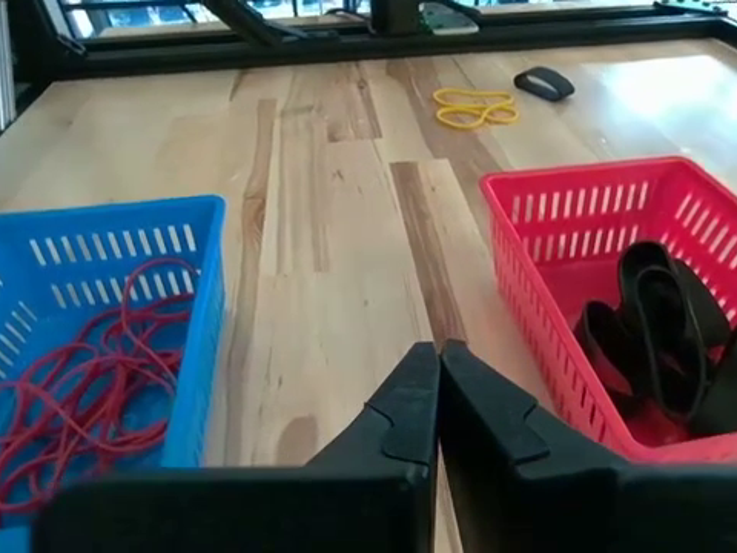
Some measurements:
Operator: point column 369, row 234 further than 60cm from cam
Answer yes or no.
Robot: no
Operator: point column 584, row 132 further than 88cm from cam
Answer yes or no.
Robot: no
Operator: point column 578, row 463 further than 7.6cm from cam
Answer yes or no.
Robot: no
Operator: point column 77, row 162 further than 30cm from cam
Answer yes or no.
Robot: yes
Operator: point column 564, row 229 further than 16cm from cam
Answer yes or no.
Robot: yes
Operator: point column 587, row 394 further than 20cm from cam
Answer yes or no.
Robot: no
